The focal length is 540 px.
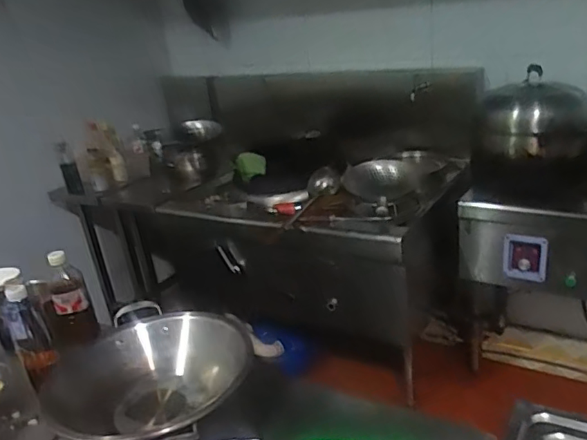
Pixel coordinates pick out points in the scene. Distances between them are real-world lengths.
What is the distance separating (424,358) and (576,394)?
645mm

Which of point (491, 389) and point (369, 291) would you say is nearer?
point (369, 291)

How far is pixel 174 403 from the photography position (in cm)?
101.1

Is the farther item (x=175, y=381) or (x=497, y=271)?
(x=497, y=271)

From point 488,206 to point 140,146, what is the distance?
5.591 ft

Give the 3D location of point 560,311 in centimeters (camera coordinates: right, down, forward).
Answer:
(127.0, 43.3, 244.6)

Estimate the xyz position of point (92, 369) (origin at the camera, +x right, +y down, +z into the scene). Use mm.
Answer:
(-381, 289, 1055)

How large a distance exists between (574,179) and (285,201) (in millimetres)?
1038

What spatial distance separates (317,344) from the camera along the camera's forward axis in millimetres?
2225

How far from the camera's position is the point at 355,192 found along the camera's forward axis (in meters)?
2.144

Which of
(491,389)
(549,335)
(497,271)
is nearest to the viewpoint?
(497,271)

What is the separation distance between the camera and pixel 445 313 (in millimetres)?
2697

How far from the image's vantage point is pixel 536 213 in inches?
70.95

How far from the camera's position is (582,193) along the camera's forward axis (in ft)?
5.942

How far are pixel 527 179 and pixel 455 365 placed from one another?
951 mm

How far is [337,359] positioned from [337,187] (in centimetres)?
71.9

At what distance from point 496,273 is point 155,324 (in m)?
1.293

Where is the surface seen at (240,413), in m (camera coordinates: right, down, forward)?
(-0.092, 0.342, 0.944)

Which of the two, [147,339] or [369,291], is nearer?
[147,339]

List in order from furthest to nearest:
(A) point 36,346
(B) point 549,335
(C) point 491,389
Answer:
1. (B) point 549,335
2. (C) point 491,389
3. (A) point 36,346

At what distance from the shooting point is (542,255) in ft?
5.884

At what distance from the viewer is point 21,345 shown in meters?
1.064

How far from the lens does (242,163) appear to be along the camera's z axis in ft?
6.849
